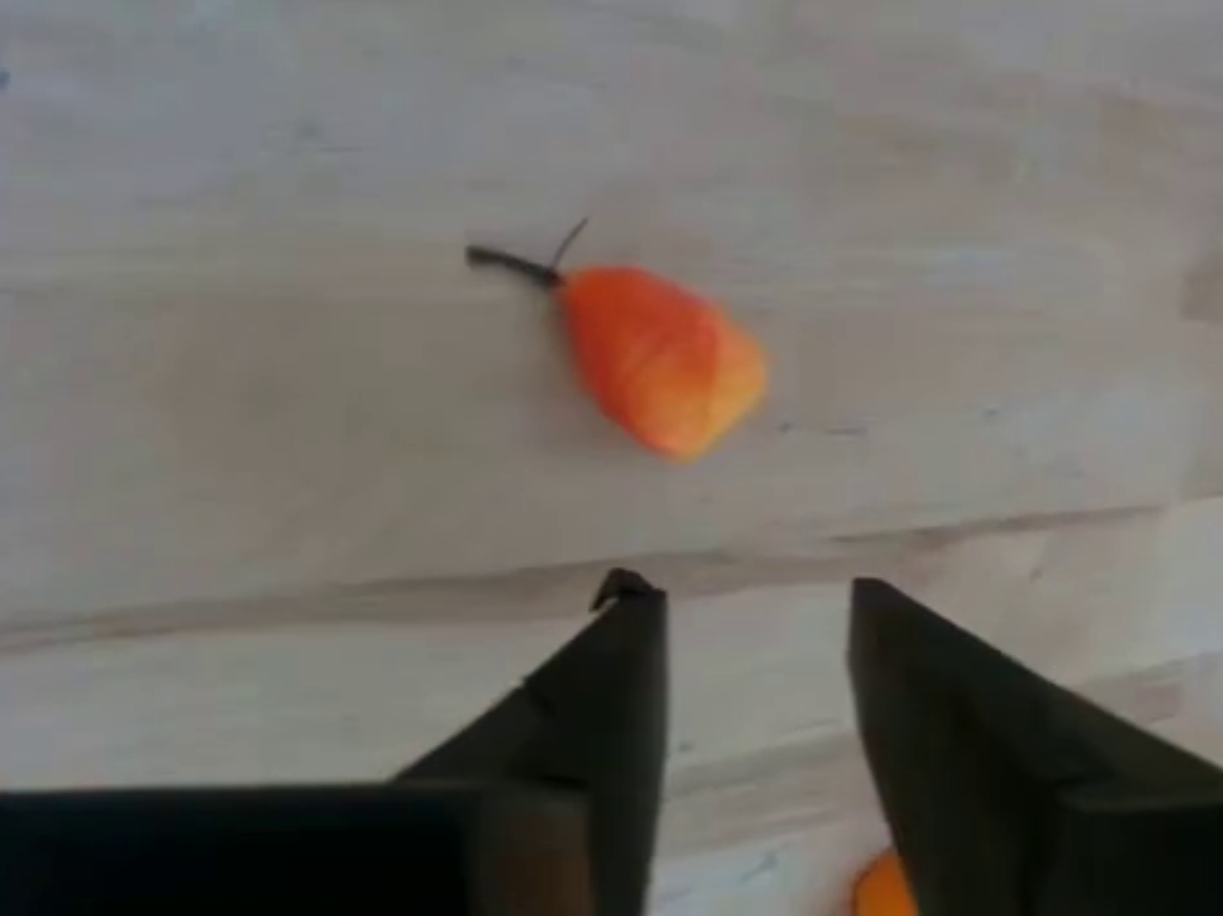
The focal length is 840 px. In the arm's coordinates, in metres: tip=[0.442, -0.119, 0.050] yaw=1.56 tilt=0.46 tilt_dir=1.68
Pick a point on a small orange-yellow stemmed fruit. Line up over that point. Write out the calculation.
Small orange-yellow stemmed fruit: pixel (656, 357)
Going straight down, the gripper lands at: (614, 498)
Error right in the picture ≈ -0.001 m
Error up in the picture ≈ 0.029 m
Picture right, in the arm's axes = (cos(yaw), sin(yaw)) = (cos(1.56), sin(1.56)) = (0.011, 1.000)
Picture up, in the arm's axes = (-sin(yaw), cos(yaw)) = (-1.000, 0.011)
Move = error right * picture right + error up * picture up = -0.001 * (0.011, 1.000) + 0.029 * (-1.000, 0.011) = (-0.029, -0.001) m
Target = tip + move = (0.442, -0.119) + (-0.029, -0.001) = (0.413, -0.120) m
Distance to move = sqrt((-0.029)^2 + (-0.001)^2) = 0.029 m
Lined up to begin with (within 0.02 m)? 0.029 >= 0.02, so no
